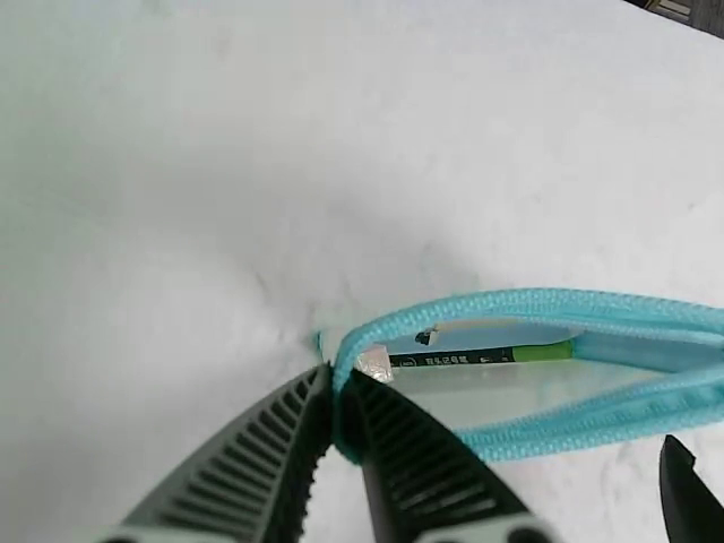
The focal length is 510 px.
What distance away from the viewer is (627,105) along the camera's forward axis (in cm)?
31.0

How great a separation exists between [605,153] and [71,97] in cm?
31.2

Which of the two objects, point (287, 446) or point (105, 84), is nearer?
point (287, 446)

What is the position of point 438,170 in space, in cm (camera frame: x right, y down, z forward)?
(4.4, -6.1, 29.5)

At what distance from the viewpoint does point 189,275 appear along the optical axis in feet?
0.915

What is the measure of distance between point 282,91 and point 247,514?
26.1cm

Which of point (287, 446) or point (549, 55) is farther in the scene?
point (549, 55)

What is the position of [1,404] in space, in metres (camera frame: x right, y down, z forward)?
(-0.186, 0.067, 0.263)

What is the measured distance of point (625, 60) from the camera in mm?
315

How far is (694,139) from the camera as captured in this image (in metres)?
0.309

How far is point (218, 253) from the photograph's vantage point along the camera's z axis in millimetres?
282

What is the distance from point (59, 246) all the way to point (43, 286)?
0.91 inches

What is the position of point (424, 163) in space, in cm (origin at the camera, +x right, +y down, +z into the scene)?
(3.6, -6.4, 29.5)

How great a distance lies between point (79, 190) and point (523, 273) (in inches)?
9.89

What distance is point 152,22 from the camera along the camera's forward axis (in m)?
0.302

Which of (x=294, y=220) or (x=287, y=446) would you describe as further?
(x=294, y=220)

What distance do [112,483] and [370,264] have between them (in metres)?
0.173

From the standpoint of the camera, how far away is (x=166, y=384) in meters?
0.269

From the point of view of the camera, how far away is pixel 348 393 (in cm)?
12.4

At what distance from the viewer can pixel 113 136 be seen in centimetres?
29.1

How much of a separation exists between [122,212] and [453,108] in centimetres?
19.7
